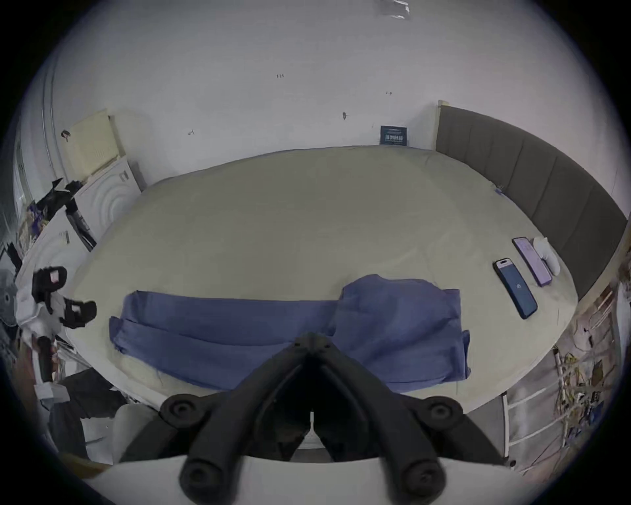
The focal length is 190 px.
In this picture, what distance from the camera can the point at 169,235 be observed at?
47.5cm

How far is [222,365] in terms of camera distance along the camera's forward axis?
21.1 cm

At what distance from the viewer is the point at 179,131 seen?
2.808 ft

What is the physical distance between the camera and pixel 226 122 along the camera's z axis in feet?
2.864

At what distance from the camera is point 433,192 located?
50.1cm

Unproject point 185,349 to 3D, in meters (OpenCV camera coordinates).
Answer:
(-0.208, 0.155, 0.226)

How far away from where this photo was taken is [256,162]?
2.888ft

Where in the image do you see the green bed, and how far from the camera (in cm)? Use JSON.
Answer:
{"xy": [273, 222], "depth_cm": 45.5}

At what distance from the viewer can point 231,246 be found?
0.404 meters

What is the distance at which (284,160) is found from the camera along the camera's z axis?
83.7 cm

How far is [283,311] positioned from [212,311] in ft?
0.425

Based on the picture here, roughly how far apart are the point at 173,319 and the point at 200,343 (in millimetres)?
97

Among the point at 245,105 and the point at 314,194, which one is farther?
the point at 245,105

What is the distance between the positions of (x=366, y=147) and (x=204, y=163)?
3.441 ft

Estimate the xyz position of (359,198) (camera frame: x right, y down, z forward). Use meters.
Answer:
(0.122, -0.152, 0.501)

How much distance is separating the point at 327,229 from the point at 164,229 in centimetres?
55.5

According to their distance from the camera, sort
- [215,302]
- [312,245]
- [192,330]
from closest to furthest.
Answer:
[192,330] → [215,302] → [312,245]

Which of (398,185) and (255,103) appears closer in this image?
(398,185)
